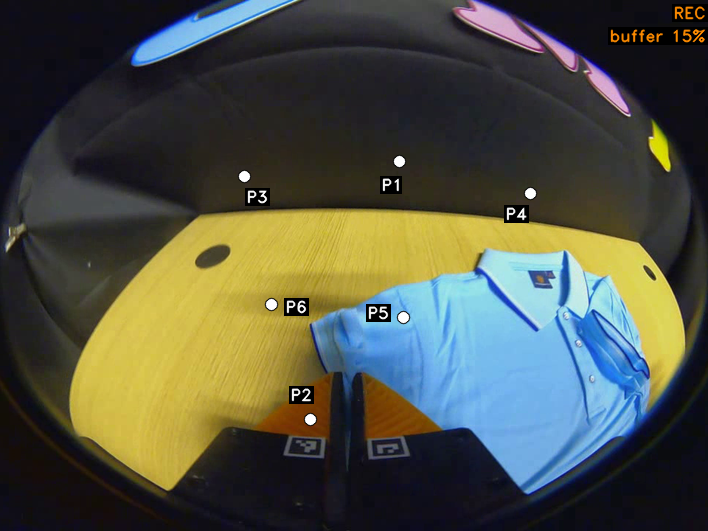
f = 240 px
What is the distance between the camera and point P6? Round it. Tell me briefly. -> The camera is 21 cm from point P6.
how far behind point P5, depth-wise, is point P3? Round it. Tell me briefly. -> 9 cm more distance.
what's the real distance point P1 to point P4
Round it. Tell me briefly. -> I get 20 cm.
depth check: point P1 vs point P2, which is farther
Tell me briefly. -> Point P1 is further away.
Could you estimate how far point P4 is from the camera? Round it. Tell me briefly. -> 26 cm or so.
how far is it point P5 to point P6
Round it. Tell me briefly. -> ~12 cm
